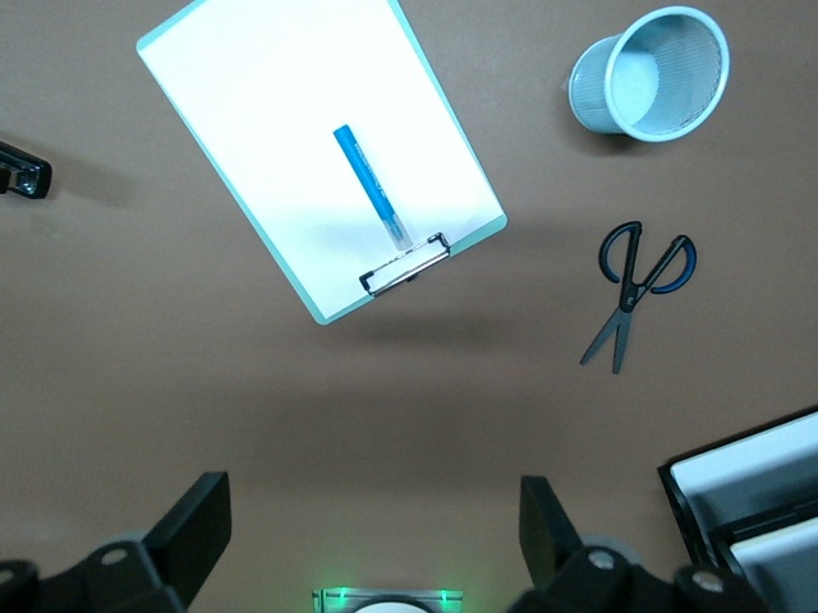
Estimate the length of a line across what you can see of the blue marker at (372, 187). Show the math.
True size ≈ 12.9 cm
Edges: (340, 128), (406, 249)
Apparent size = √((406 - 340)² + (249 - 128)²) = 138 px
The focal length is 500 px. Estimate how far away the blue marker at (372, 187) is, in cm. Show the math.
Distance = focal length × true size / apparent size = 500 × 12.9 / 138 = 46.7 cm
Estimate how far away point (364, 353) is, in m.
0.53
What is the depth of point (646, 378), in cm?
54.1
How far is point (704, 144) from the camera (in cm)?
46.2
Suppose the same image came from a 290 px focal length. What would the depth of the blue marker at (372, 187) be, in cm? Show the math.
Distance = focal length × true size / apparent size = 290 × 12.9 / 138 = 27.1 cm
